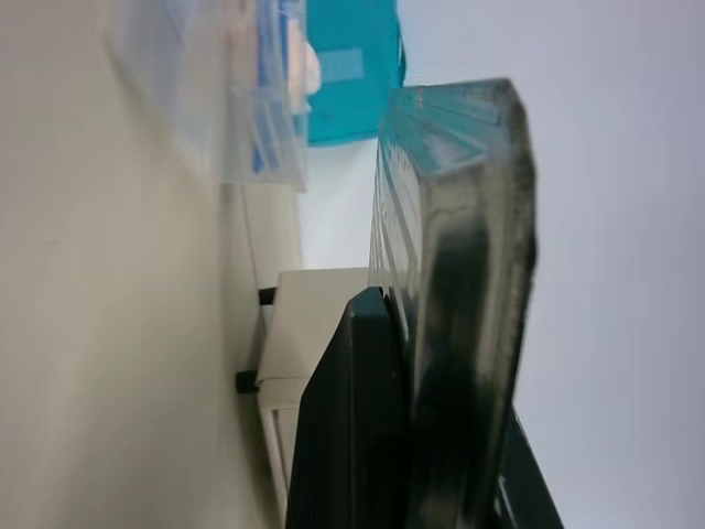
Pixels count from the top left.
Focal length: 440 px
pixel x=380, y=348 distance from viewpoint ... 6.7 cm
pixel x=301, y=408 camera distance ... 6.6 cm
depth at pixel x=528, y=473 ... 6.6 cm
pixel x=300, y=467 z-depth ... 6.1 cm
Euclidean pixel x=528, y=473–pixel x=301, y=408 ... 3.6 cm
